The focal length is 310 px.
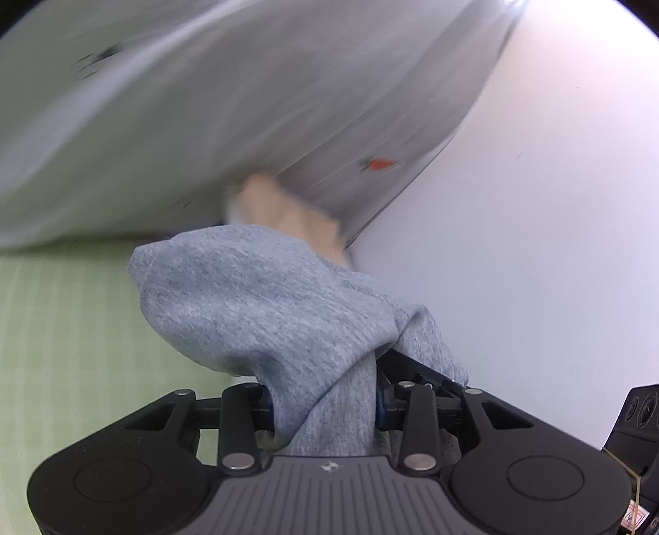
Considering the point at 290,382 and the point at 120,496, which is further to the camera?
the point at 290,382

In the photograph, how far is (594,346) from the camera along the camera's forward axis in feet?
0.89

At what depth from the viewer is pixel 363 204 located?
564mm

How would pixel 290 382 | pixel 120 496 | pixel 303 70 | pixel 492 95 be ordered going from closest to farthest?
pixel 120 496, pixel 290 382, pixel 303 70, pixel 492 95

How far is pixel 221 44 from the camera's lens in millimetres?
246

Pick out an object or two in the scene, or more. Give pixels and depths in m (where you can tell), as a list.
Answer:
- green checked mat [61,329]
- grey knit garment [263,305]: 0.107 m
- white wall [536,206]: 0.349 m

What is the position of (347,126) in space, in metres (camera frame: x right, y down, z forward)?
(0.024, -0.246, 0.409)

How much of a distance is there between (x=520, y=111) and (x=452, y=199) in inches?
7.89

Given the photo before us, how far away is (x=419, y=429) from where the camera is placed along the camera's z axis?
0.234 feet

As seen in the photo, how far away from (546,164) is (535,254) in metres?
0.14

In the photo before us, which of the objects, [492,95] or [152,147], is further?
[492,95]

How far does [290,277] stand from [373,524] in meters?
0.09

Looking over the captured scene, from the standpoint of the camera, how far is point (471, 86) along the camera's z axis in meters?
0.40

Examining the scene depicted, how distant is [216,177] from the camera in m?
0.42

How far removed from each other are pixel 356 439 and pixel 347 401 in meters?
0.01

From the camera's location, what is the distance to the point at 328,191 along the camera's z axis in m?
0.52

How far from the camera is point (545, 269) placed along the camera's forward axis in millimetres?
336

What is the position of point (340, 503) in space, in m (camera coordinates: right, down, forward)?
(0.002, 0.039, 0.048)
